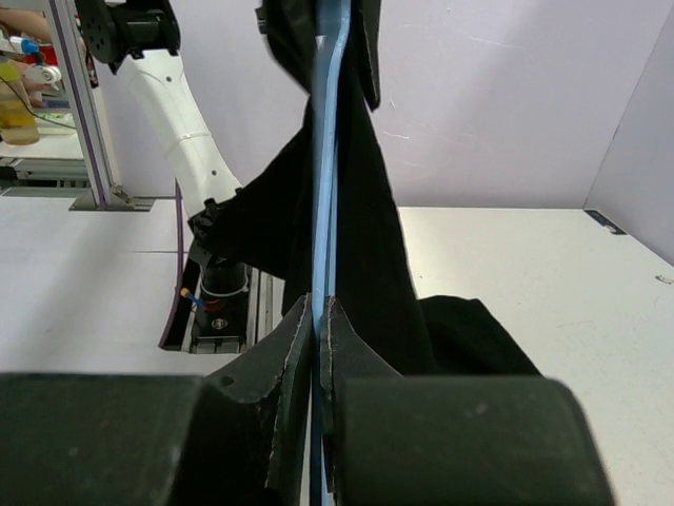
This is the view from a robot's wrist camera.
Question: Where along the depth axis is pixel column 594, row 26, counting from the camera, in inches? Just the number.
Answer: 29.6

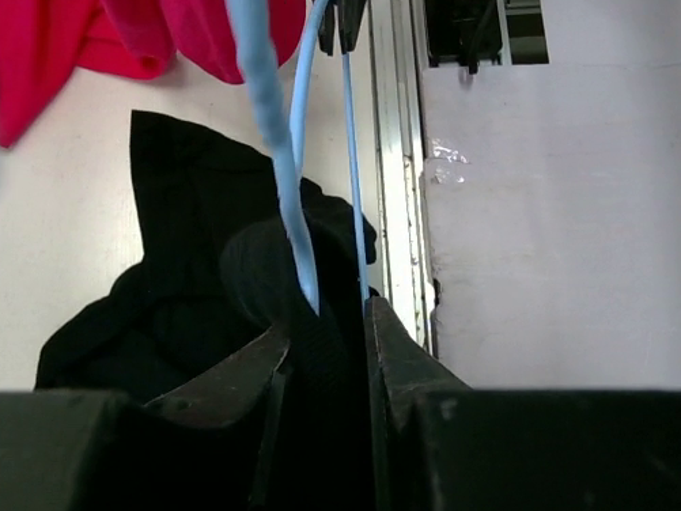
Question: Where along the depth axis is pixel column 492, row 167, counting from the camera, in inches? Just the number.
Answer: 19.0

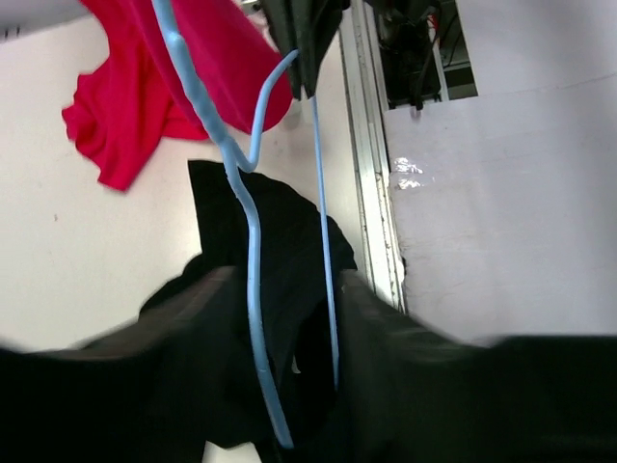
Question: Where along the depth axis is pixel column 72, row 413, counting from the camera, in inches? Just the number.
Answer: 2.0

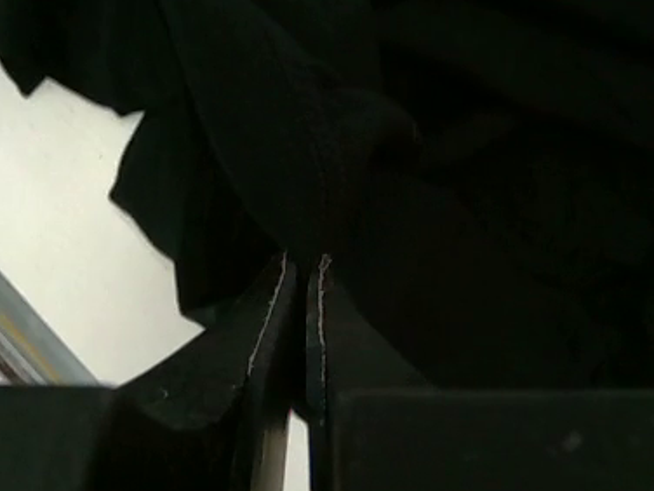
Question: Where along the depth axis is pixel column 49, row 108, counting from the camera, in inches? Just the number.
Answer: 13.9

